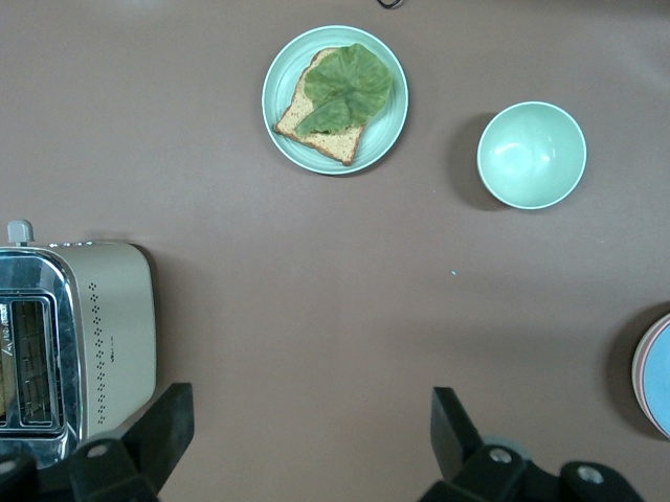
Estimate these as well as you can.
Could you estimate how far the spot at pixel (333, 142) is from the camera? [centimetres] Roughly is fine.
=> 55 cm.
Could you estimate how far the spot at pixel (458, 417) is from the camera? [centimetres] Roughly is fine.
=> 13 cm.
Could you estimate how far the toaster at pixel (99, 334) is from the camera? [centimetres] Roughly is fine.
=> 47 cm.
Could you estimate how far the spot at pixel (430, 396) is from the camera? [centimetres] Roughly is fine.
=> 59 cm.
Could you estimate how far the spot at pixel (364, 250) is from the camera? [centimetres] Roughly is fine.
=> 58 cm.
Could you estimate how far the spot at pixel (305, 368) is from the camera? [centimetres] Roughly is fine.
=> 60 cm.
